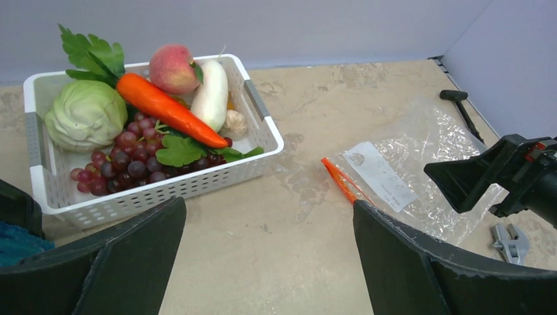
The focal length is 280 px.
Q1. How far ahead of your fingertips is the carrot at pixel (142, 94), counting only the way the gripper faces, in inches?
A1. 9.6 in

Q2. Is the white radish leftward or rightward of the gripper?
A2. Left

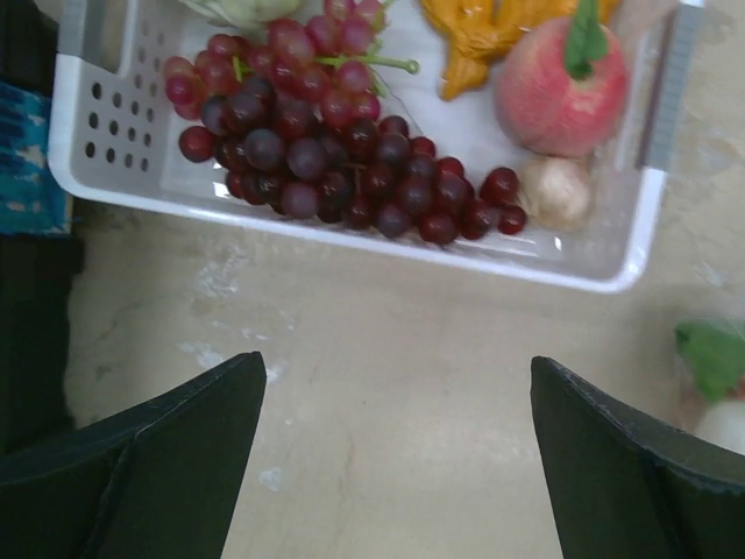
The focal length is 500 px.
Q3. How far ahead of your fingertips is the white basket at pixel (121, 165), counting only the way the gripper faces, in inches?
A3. 5.8 in

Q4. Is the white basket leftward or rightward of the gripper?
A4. Left

